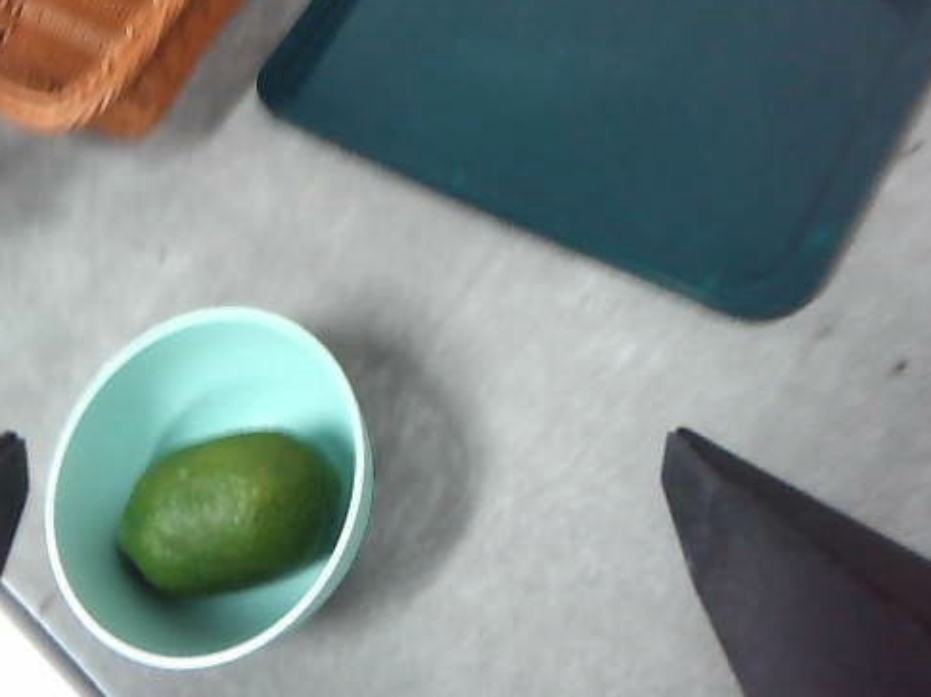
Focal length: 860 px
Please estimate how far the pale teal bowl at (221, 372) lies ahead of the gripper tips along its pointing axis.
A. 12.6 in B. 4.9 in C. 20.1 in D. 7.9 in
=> D
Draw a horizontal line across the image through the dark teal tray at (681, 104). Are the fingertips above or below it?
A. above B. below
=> B
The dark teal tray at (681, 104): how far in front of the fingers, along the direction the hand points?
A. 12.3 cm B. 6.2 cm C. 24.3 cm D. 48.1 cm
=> C
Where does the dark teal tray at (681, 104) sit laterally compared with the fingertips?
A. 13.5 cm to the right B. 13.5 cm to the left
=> A
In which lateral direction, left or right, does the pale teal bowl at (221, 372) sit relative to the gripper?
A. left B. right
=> A
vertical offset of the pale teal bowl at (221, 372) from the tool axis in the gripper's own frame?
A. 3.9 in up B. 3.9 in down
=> B
